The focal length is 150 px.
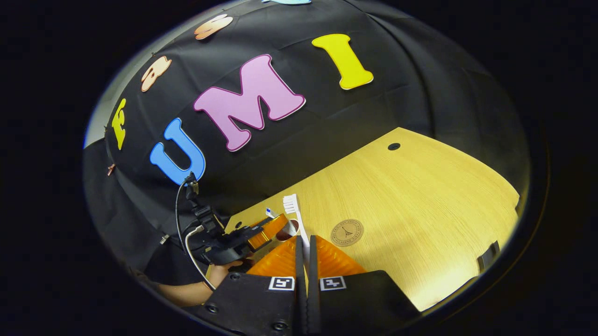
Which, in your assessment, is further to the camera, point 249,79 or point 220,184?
point 220,184

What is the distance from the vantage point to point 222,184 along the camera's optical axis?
2.058ft

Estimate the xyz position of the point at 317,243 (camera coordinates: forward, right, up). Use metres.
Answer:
(0.120, 0.015, -0.071)

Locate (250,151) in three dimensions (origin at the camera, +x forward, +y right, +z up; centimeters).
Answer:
(56.1, -19.3, 9.3)

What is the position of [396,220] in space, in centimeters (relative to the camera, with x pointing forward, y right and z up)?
(28.2, 22.4, -12.4)

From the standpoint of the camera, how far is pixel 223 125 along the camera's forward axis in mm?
472

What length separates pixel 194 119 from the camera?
0.433 m

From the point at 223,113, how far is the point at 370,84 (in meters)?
0.581

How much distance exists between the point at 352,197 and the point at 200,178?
25.11 inches

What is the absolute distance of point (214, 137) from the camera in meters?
0.493

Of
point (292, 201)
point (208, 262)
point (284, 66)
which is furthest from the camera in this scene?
point (284, 66)

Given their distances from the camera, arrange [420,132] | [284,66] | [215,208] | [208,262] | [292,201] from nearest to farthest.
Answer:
[292,201] → [208,262] → [284,66] → [420,132] → [215,208]

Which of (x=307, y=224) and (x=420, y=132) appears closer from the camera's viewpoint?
(x=307, y=224)

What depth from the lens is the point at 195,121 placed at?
0.436 metres

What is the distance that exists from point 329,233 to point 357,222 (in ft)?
0.276

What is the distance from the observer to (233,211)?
743 mm

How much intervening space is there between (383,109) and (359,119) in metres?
0.139

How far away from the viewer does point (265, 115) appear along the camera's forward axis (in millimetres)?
488

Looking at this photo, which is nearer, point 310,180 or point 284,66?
point 284,66

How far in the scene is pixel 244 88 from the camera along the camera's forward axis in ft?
1.355

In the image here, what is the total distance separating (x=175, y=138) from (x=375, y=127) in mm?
870

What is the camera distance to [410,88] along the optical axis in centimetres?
45.5

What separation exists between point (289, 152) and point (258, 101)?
255 millimetres
